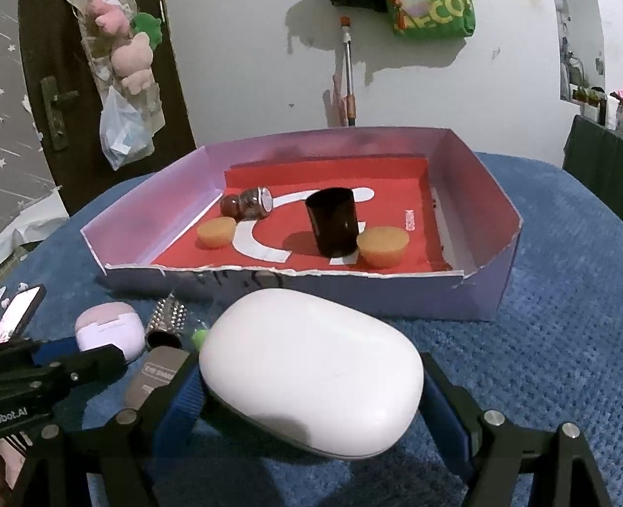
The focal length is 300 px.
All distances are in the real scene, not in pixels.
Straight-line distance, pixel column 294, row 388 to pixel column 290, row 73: 1305 millimeters.
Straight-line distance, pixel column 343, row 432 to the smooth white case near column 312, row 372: 21 millimeters.
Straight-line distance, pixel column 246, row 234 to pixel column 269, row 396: 215 millimeters.
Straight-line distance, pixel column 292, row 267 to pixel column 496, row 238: 145 millimeters.
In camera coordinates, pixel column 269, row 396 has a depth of 84 millimeters.
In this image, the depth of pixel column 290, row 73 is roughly 1104 millimeters.
